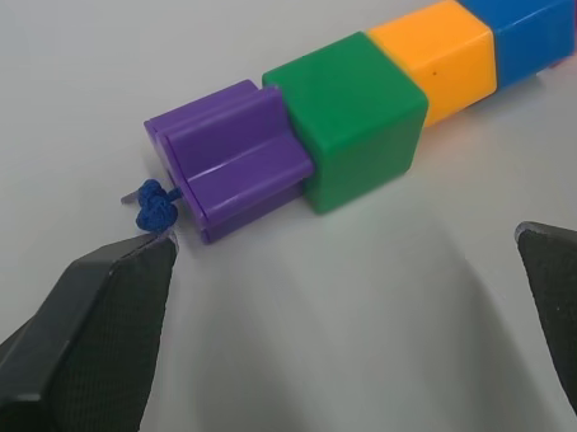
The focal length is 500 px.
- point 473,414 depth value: 11 cm
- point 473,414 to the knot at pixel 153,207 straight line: 9 cm
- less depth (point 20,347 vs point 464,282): Point 20,347
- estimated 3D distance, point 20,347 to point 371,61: 11 cm
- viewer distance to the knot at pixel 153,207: 13 cm
